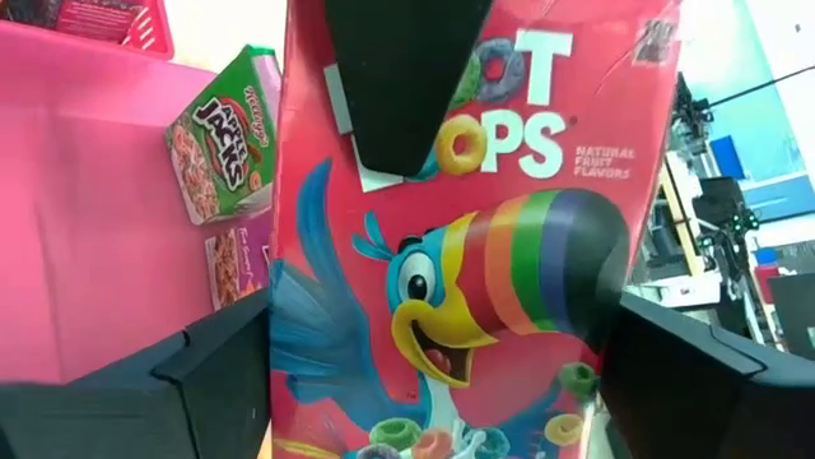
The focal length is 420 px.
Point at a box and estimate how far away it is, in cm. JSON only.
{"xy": [222, 131], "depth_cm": 24.7}
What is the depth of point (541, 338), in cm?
8.0
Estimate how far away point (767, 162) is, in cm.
273.8
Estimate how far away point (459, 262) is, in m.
0.078
